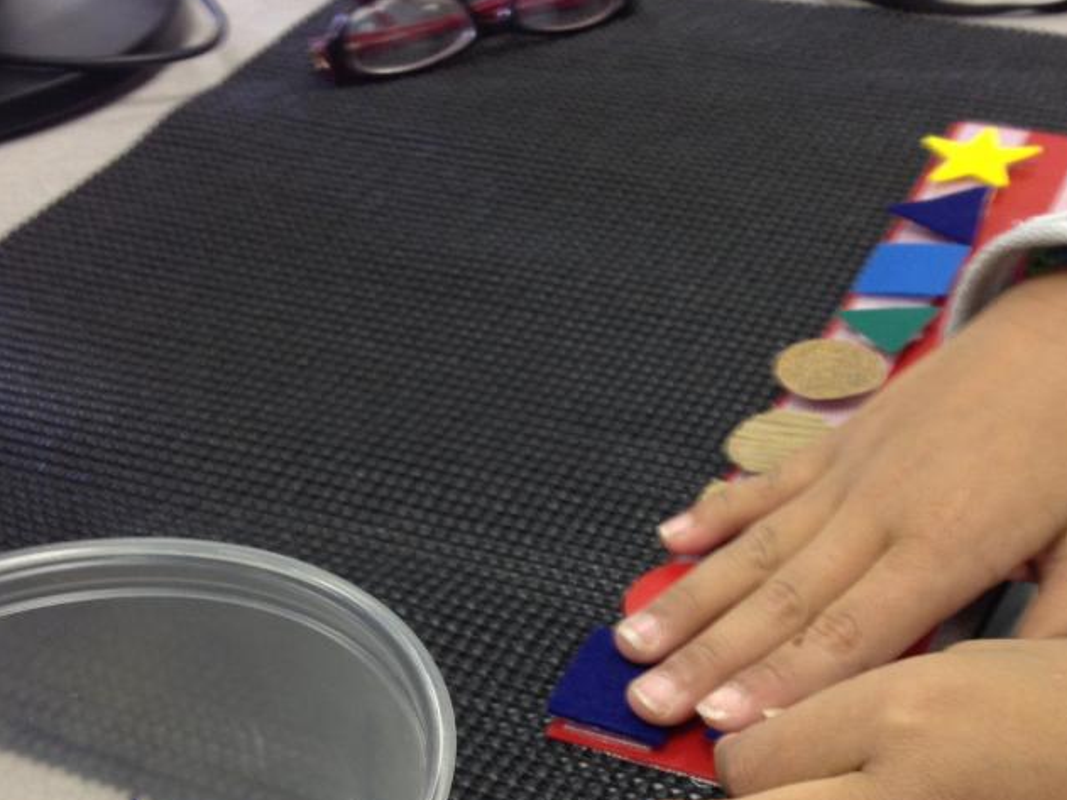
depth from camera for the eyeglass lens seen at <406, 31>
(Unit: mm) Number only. 707
